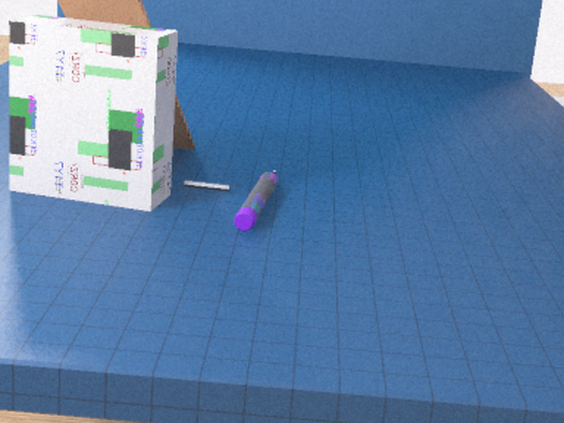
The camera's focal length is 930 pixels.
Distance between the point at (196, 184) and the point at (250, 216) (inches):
4.2
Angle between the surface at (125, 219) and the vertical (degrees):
90
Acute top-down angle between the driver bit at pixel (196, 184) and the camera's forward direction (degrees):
85
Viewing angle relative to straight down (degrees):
71
